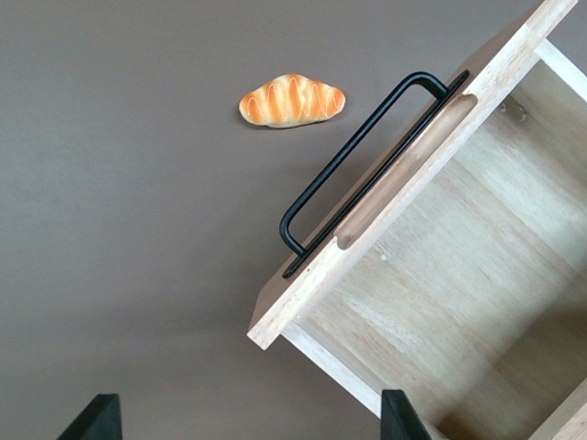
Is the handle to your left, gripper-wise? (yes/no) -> No.
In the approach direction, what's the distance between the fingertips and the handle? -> Roughly 18.7 cm.
